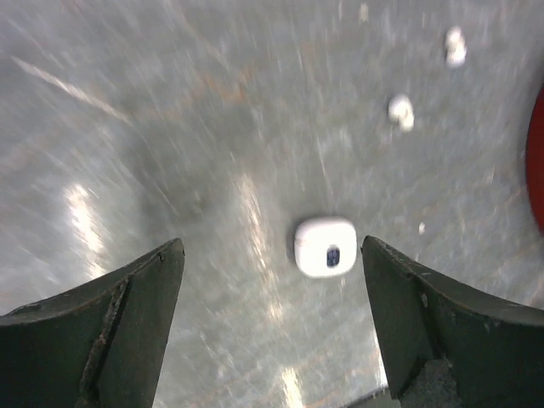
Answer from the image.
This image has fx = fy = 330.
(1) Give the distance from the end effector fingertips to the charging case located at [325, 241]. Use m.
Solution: ~0.121 m
